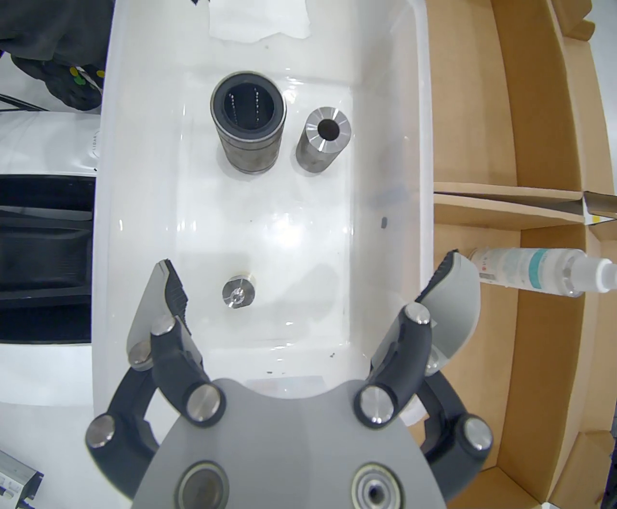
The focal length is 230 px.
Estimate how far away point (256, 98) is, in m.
0.167
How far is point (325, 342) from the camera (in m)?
0.234
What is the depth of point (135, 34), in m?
0.133
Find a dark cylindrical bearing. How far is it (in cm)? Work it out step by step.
Position in the image: (247, 105)
Endpoints: (218, 132), (286, 110)
Size in the image = sqrt((286 - 218)^2 + (132 - 110)^2) = 71 px
Physical size: about 4.9 cm
Depth = focal length * physical size / size in the image = 230 * 4.9 / 71 = 15.9 cm
